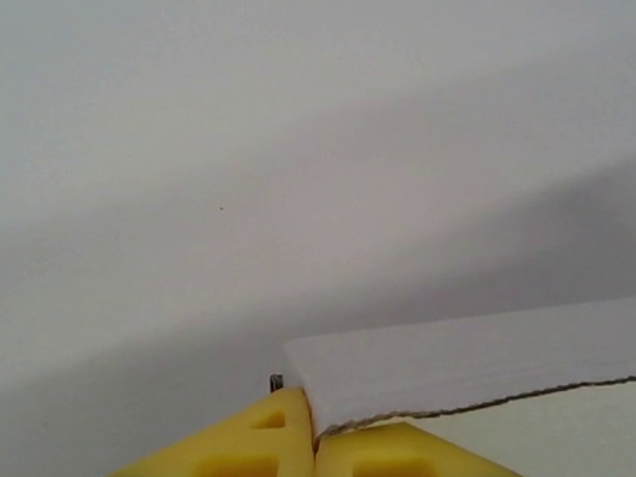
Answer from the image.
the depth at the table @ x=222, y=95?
It's about 275 mm away.
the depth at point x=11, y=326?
It's about 197 mm away.
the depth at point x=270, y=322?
It's about 215 mm away.
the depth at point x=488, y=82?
It's about 316 mm away.
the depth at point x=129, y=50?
It's about 281 mm away.
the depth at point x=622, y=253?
It's about 264 mm away.
